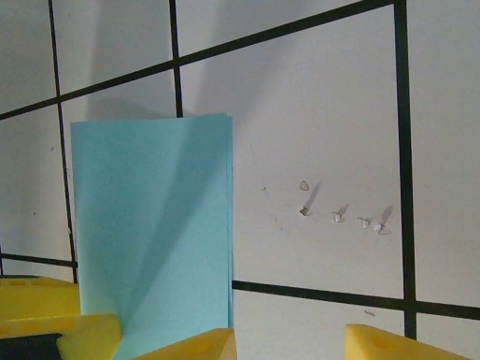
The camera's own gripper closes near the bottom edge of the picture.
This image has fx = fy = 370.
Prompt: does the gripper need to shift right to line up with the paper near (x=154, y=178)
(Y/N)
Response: N

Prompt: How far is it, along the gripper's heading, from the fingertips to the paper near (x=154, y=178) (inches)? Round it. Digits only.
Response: 4

